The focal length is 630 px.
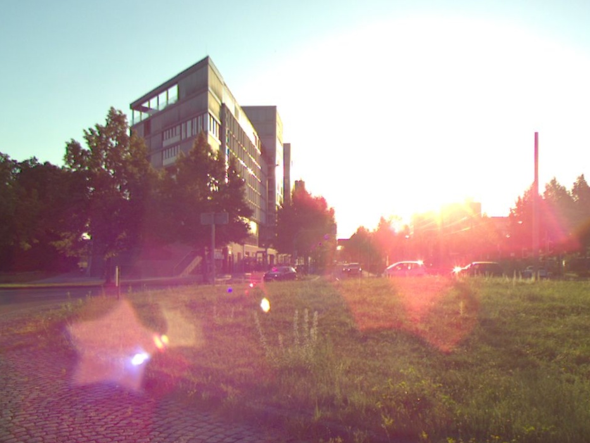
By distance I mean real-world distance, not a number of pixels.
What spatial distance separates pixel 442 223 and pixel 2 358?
51.6 meters

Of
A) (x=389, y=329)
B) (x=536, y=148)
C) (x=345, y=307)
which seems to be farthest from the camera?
(x=536, y=148)

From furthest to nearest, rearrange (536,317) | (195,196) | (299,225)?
(299,225), (195,196), (536,317)

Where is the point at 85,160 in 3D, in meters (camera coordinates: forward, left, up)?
(49.37, 16.33, 4.65)

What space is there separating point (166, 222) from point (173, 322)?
1478 inches

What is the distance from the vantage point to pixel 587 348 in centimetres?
730

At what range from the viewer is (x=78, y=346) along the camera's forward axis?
8970 millimetres

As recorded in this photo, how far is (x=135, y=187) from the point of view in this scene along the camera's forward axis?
1841 inches

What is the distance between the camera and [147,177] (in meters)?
48.5

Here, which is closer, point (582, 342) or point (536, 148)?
point (582, 342)

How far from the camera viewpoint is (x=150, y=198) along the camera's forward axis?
4698cm

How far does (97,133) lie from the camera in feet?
158

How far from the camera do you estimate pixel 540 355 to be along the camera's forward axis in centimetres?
741

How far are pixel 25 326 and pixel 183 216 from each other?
127 feet

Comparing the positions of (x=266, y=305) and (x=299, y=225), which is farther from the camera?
(x=299, y=225)

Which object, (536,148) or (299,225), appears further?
(299,225)

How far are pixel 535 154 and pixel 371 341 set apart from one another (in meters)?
31.2

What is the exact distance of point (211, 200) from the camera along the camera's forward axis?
56443 mm

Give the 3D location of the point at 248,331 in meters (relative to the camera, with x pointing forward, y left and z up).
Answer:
(10.34, 0.76, -1.76)

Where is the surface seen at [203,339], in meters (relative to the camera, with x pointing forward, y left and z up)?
(9.37, 1.37, -1.71)

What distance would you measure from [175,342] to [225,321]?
7.21ft

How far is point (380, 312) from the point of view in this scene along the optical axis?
42.9 feet

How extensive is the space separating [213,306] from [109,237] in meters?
34.0
